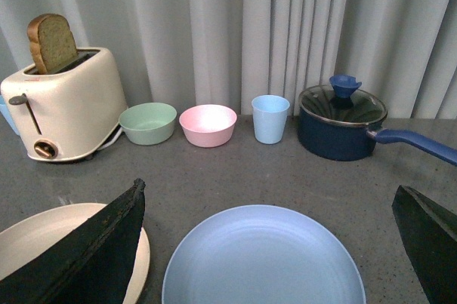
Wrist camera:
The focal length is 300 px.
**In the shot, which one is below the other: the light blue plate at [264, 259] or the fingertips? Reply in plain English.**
The light blue plate at [264, 259] appears below the fingertips in the shot.

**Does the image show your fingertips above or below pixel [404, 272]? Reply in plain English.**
In the image, the fingertips are above pixel [404, 272].

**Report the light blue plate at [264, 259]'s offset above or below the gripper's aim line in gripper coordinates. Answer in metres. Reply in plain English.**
In the gripper's own frame, the vertical correction needed to align with the light blue plate at [264, 259] is 0.27 m down.

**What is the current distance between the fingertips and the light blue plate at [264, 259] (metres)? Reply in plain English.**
The straight-line distance between the gripper tips and the light blue plate at [264, 259] is 0.32 m.

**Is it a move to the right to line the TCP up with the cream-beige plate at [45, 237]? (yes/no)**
no

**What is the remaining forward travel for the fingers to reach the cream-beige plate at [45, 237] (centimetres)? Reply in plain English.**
Ignoring sideways offset, the cream-beige plate at [45, 237] is ahead of the fingertips along the approach axis by 19 cm.

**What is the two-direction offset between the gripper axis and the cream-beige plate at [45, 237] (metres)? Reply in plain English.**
To line the gripper up with the cream-beige plate at [45, 237] in its own frame, it should move 0.27 m left and 0.25 m down.

